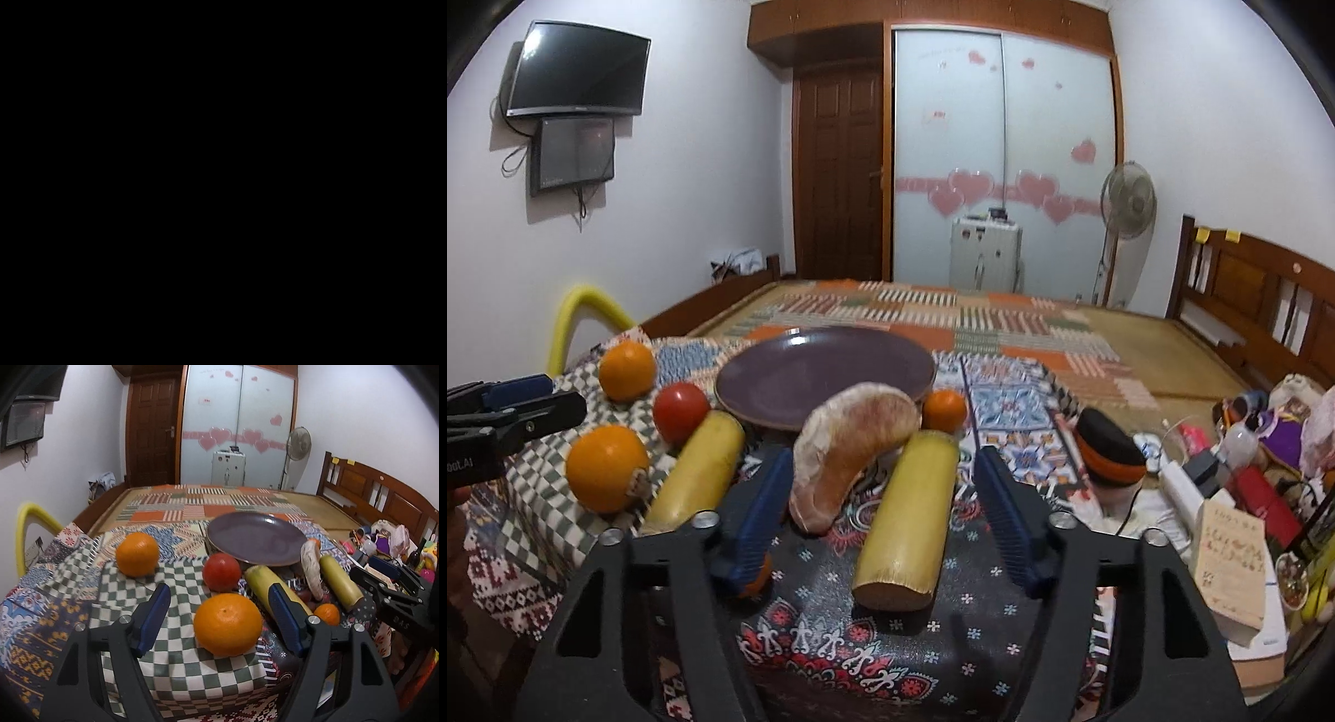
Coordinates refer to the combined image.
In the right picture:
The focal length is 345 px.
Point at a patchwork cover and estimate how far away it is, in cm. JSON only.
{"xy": [947, 316], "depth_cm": 104.7}
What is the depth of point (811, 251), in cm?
280.8
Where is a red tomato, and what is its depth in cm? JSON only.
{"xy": [680, 411], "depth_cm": 21.5}
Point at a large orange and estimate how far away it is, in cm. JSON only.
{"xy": [607, 468], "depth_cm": 14.4}
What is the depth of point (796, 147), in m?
2.39
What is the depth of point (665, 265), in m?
1.45
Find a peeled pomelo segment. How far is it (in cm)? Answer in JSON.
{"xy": [849, 444], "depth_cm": 18.9}
